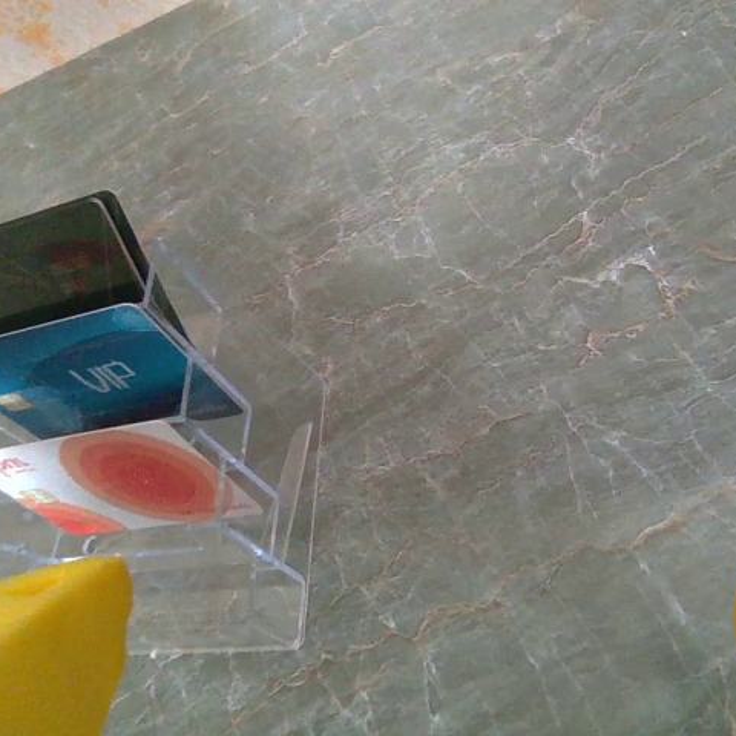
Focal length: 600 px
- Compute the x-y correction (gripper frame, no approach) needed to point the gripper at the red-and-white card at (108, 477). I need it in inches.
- Left 4 in, down 2 in.
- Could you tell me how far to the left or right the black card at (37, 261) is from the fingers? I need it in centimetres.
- Left 12 cm.
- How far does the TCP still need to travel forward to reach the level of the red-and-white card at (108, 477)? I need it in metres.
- Approx. 0.09 m.
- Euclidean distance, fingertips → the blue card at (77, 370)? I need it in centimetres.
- Approx. 15 cm.
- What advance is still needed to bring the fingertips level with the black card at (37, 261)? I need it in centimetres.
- Approx. 10 cm.
